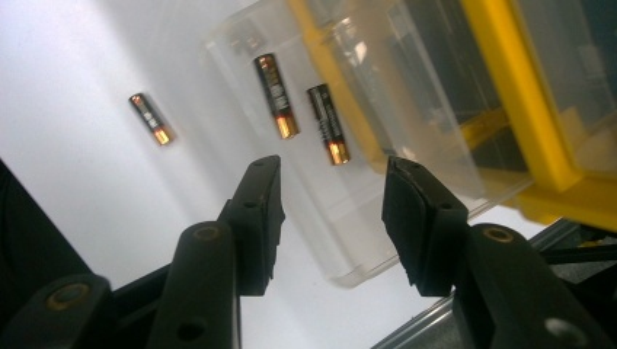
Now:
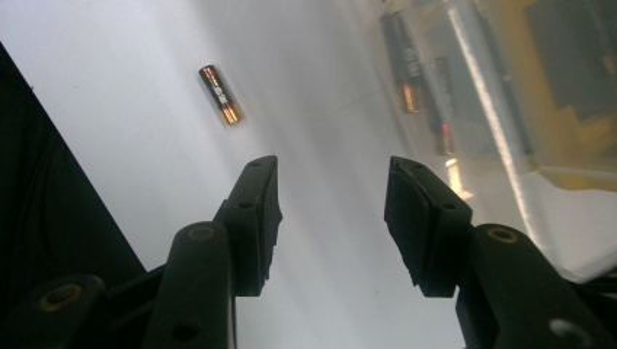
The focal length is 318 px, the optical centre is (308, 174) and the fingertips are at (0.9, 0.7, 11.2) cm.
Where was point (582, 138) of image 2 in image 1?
[445, 145]
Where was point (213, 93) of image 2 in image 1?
[143, 118]
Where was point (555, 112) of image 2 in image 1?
[420, 125]
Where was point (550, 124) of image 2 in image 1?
[416, 135]
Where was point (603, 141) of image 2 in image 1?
[464, 146]
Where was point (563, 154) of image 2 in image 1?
[430, 161]
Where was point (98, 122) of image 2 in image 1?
[40, 151]
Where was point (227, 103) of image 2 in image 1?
[158, 126]
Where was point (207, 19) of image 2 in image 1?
[133, 50]
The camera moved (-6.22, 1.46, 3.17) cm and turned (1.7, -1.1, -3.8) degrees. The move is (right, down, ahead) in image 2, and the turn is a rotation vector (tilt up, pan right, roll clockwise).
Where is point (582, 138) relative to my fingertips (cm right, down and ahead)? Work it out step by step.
Same point in image 1: (445, 145)
Lens distortion: small
Without the rotation = (445, 145) rotated by (-1.7, 1.1, 3.8) degrees = (453, 164)
Parallax in x = 453 − 582 = -129 px
Pixels from centre = 453 − 308 = 145 px
Depth = (focal length × move right − pixels from centre × move ahead) / parallax = (318 × (-6.22) − 145 × 3.17) / (-129) = (-1977.96 − 459.65) / (-129) = -2437.61 / (-129) = 18.9 cm
Right of the camera ≈ 16.5 cm
Down from the camera ≈ -2.1 cm
From the fingertips = (right, down, depth) − fingertips = (16.5, -2.1, 18.9) − (0.9, 0.7, 11.2) = (15.6, -2.8, 7.7) cm
Is that point where the fingertips would close? no
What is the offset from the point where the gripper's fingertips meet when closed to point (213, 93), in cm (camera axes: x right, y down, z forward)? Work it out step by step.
Same point in image 1: (143, 118)
Lens distortion: small
Without the rotation = (143, 118) rotated by (-1.7, 1.1, 3.8) degrees = (155, 118)
Parallax in x = 155 − 213 = -58 px
Pixels from centre = 155 − 308 = -153 px
Depth = (focal length × move right − pixels from centre × move ahead) / parallax = (318 × (-6.22) − (-153) × 3.17) / (-58) = (-1977.96 − (-485.01)) / (-58) = -1492.95 / (-58) = 25.7 cm
Right of the camera = (x − centre x) × depth / focal length = (213 − 308) × 25.7 / 318 = -7.7 cm
Down from the camera = (y − centre y) × depth / focal length = (93 − 174) × 25.7 / 318 = -6.5 cm
From the fingertips = (right, down, depth) − fingertips = (-7.7, -6.5, 25.7) − (0.9, 0.7, 11.2) = (-8.6, -7.2, 14.5) cm
Is that point where the fingertips would close? no
